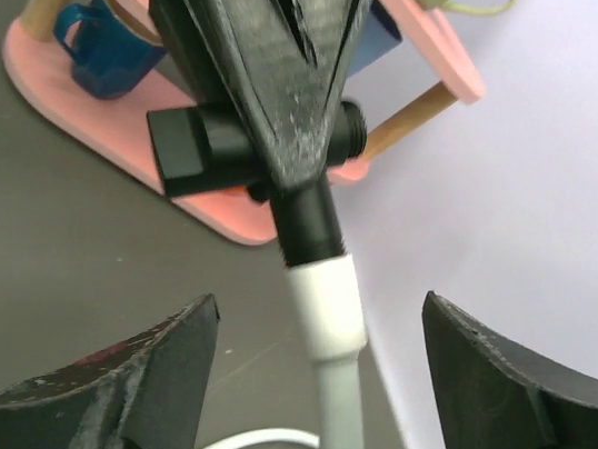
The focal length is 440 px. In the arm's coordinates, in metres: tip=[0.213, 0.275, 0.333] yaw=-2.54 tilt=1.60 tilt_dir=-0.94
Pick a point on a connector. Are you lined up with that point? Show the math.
Connector: pixel (308, 223)
Where the gripper would land if it went straight down: (321, 306)
Error right in the picture ≈ -0.026 m
Error up in the picture ≈ 0.007 m
Picture right, in the arm's axes = (cos(yaw), sin(yaw)) = (cos(-2.54), sin(-2.54)) = (-0.824, -0.566)
Picture up, in the arm's axes = (-sin(yaw), cos(yaw)) = (0.566, -0.824)
Move = error right × picture right + error up × picture up = -0.026 × (-0.824, -0.566) + 0.007 × (0.566, -0.824) = (0.025, 0.009) m
New position = tip + move = (0.213, 0.275) + (0.025, 0.009) = (0.238, 0.284) m
Distance to move = √(0.025² + 0.009²) = 0.027 m
Lined up (within 0.02 m)? 0.027 ≥ 0.02, so no
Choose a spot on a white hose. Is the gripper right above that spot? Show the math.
White hose: pixel (268, 435)
Where the gripper would land if it went straight down: (321, 306)
Error right in the picture ≈ 0.238 m (as if seen from straight overhead; perspective puts the point's pixel left of the landing spot)
Error up in the picture ≈ 0.089 m (as if seen from straight overhead; perspective puts the point's pixel below the landing spot)
Picture right, in the arm's axes = (cos(yaw), sin(yaw)) = (cos(-2.54), sin(-2.54)) = (-0.824, -0.566)
Picture up, in the arm's axes = (-sin(yaw), cos(yaw)) = (0.566, -0.824)
Move = error right × picture right + error up × picture up = 0.238 × (-0.824, -0.566) + 0.089 × (0.566, -0.824) = (-0.146, -0.208) m
New position = tip + move = (0.213, 0.275) + (-0.146, -0.208) = (0.067, 0.067) m
Distance to move = √((-0.146)² + (-0.208)²) = 0.254 m
Lined up (within 0.02 m)? 0.254 ≥ 0.02, so no
